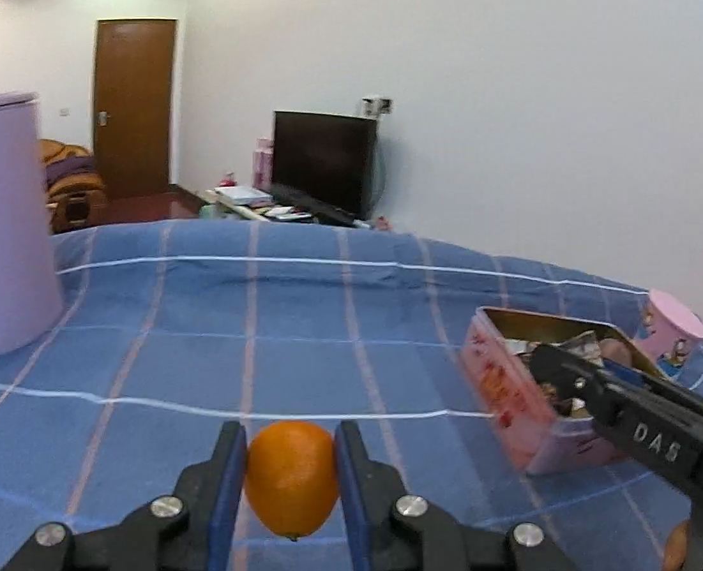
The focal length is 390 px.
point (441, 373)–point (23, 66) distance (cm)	441.6
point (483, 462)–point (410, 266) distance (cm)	22.1
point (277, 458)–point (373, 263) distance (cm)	29.8
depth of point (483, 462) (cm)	22.8
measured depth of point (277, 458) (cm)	10.8
